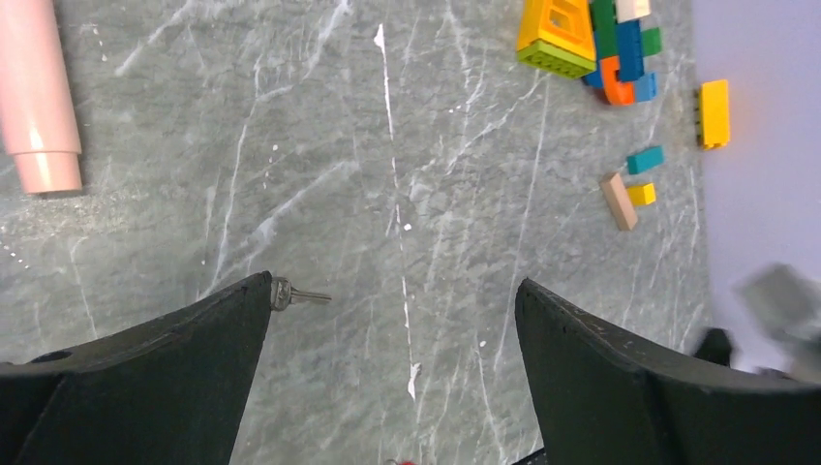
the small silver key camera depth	31 centimeters
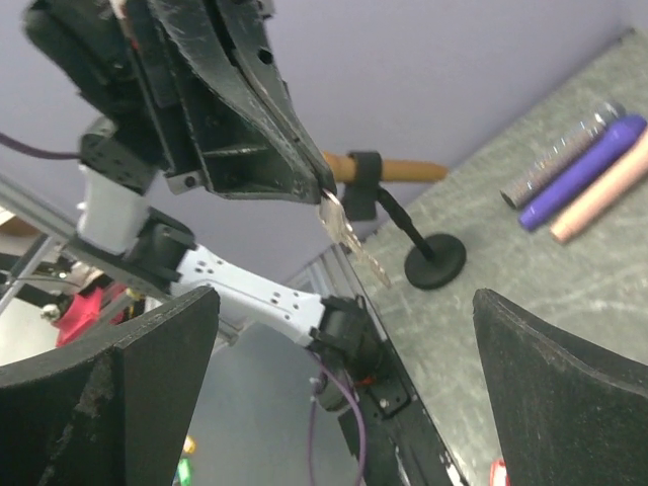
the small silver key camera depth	19 centimeters
